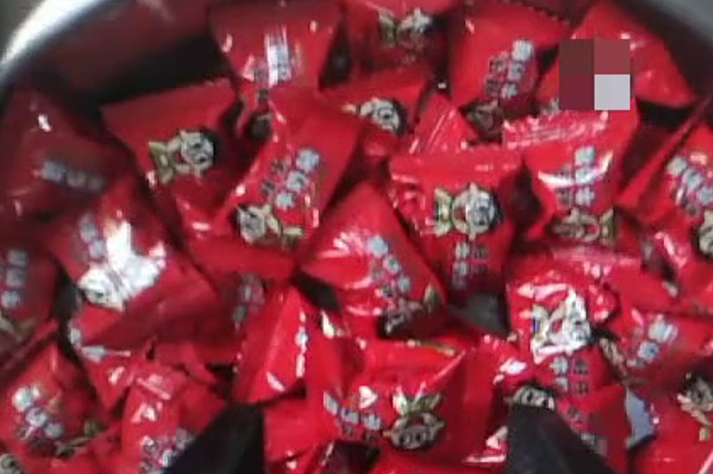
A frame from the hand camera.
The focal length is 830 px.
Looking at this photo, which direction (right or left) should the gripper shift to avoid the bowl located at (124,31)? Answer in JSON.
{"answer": "right"}
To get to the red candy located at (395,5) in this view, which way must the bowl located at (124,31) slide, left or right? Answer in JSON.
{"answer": "right"}
